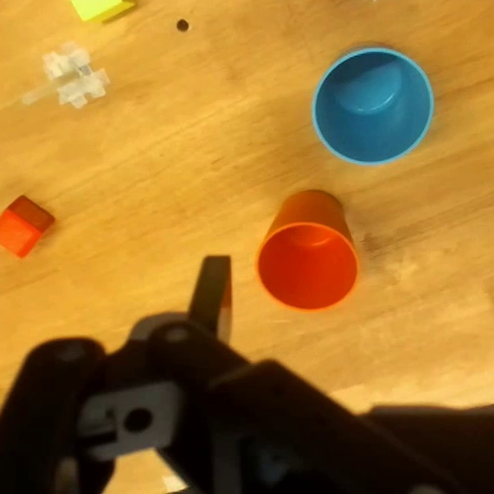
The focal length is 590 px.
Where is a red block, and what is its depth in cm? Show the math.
Location: (26, 220)
Endpoints: (5, 246), (37, 205)
Size in the image = sqrt((37 - 5)^2 + (246 - 205)^2) = 52 px
Actual size: about 4.4 cm
Distance = focal length * actual size / size in the image = 590 * 4.4 / 52 = 49.9 cm
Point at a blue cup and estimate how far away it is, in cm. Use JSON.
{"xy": [374, 92], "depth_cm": 45.5}
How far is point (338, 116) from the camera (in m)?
0.444
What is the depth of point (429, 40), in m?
0.439
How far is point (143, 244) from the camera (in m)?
0.539
